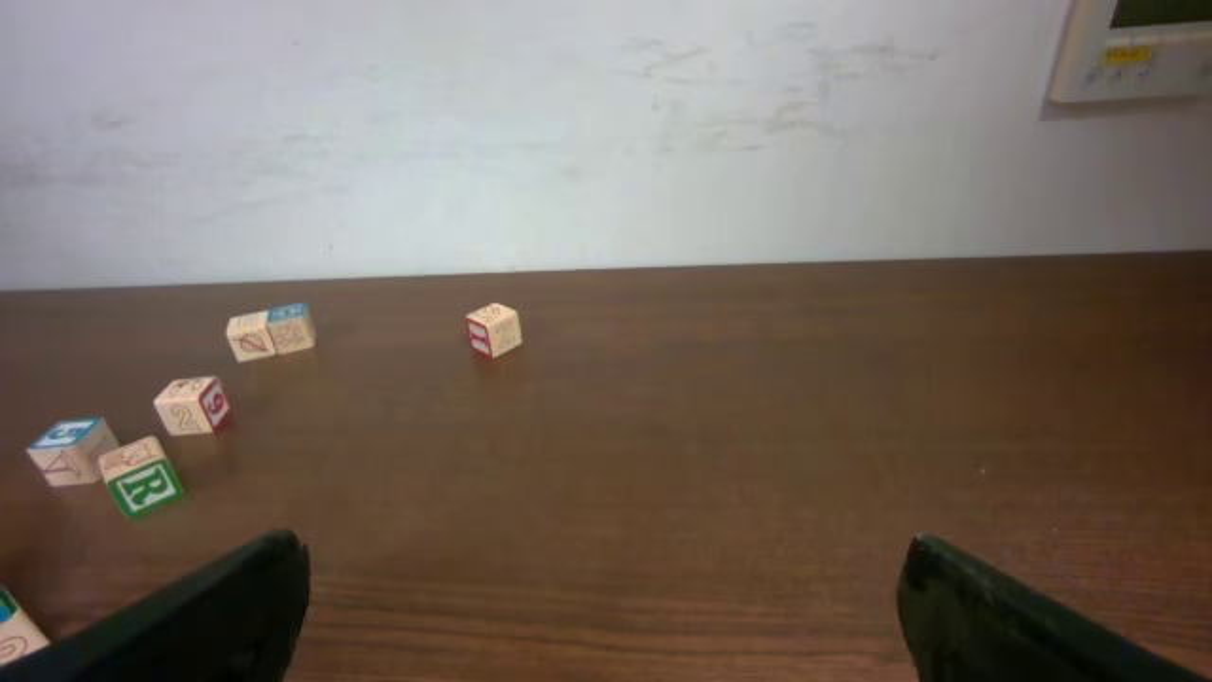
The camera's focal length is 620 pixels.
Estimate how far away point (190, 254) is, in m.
0.67
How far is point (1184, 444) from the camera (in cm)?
35.7
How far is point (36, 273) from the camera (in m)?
0.70
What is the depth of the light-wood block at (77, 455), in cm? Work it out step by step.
True size ≈ 4.5 cm
Opposite edges: (57, 423), (95, 482)
Size in the image = √((95 - 57)² + (482 - 423)²) = 70 px
Distance from the camera = focal length × true size / size in the image = 620 × 4.5 / 70 = 39.9 cm
